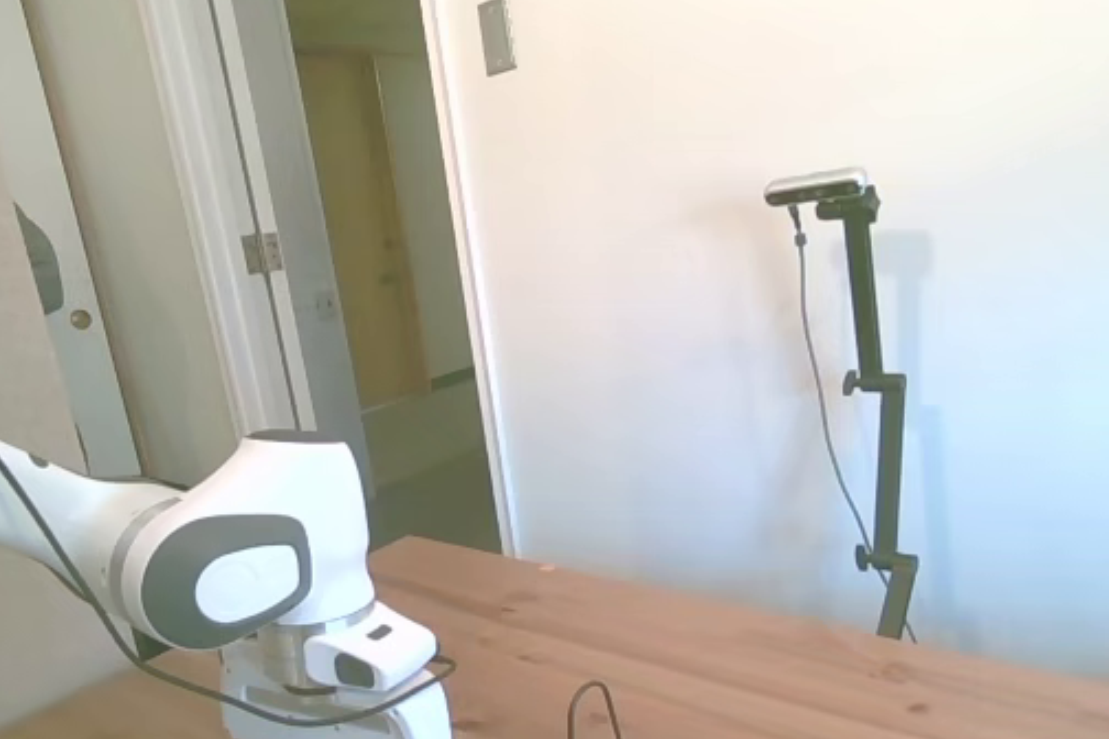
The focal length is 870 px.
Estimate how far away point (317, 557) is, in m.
0.60
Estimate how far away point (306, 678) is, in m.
0.61
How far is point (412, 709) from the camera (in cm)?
60.3
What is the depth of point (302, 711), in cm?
65.5
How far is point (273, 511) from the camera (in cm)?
57.2
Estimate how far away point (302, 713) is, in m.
0.66
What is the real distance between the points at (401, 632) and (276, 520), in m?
0.13
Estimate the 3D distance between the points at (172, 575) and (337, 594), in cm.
12.5
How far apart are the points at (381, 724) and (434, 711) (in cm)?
4.0
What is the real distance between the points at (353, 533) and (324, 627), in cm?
6.9
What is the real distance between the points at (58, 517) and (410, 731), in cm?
27.7
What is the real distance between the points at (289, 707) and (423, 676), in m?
0.12
